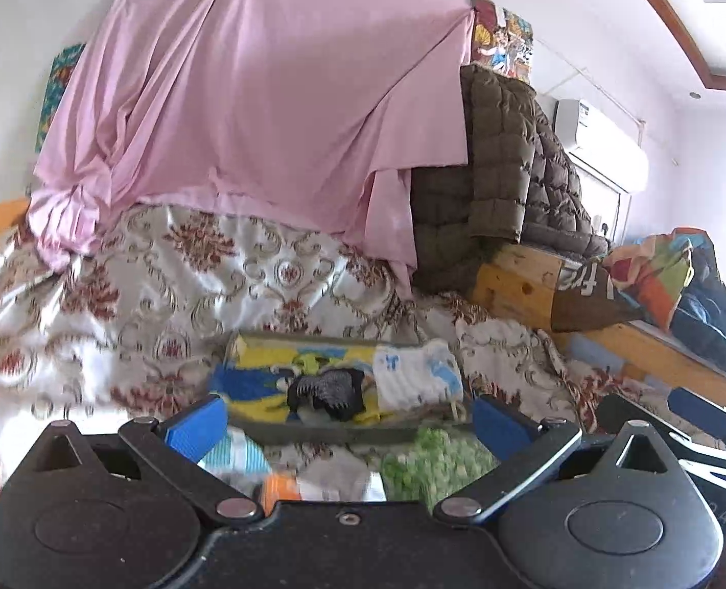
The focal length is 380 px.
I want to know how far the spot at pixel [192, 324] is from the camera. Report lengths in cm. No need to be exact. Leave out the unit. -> 60
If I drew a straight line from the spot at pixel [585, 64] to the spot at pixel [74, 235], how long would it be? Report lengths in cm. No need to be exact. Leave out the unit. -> 239
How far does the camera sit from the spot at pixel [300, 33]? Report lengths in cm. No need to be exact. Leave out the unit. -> 102
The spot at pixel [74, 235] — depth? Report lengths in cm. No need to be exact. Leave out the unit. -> 66
